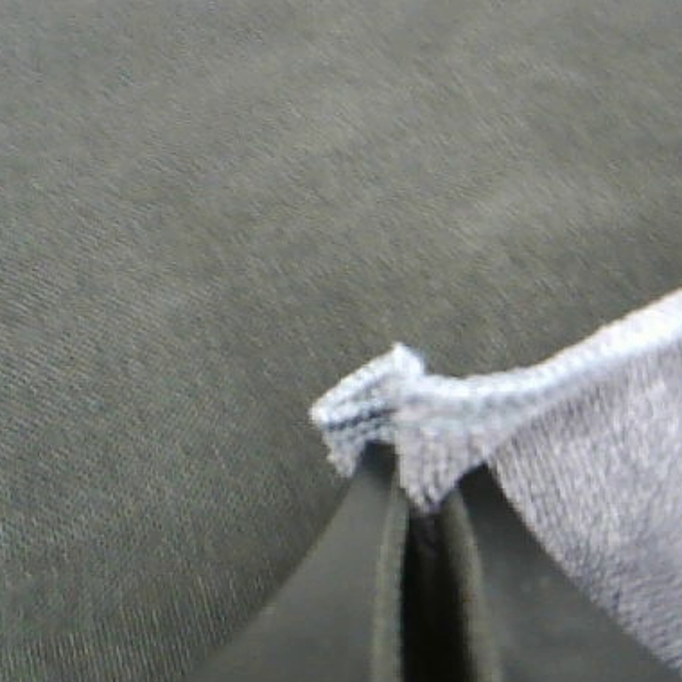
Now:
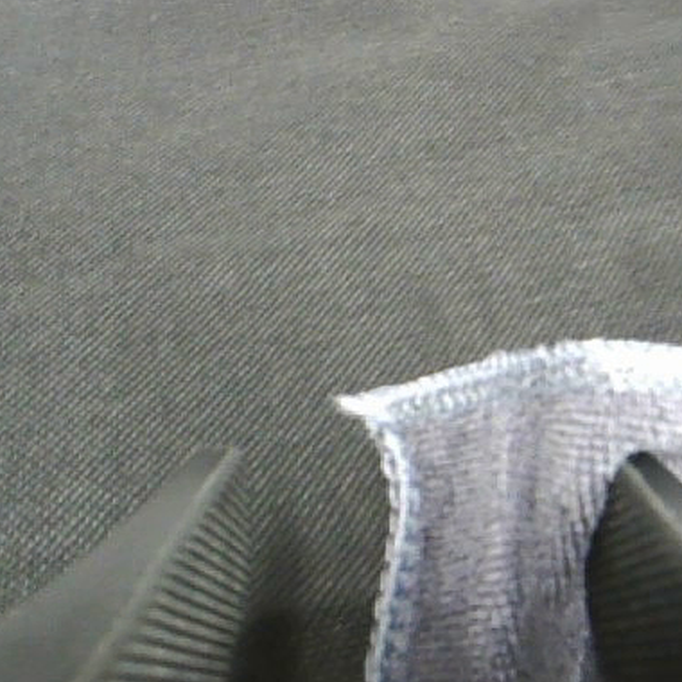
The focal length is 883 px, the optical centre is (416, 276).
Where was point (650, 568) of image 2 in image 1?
on the gripper
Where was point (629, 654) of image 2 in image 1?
on the gripper
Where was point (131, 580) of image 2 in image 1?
on the gripper
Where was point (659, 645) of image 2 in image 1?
on the gripper
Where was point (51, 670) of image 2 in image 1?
on the gripper
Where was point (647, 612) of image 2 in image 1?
on the gripper
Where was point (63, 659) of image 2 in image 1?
on the gripper
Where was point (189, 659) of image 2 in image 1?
on the gripper
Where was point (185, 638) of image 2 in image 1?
on the gripper
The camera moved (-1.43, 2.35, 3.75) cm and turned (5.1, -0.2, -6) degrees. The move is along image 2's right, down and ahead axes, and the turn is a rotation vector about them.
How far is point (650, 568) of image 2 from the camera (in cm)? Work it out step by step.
Same point in image 1: it moves with the camera, so can't triangulate
Estimated depth: about 9.6 cm
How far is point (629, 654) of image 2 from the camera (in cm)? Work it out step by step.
Same point in image 1: it moves with the camera, so can't triangulate
Estimated depth: about 10.4 cm
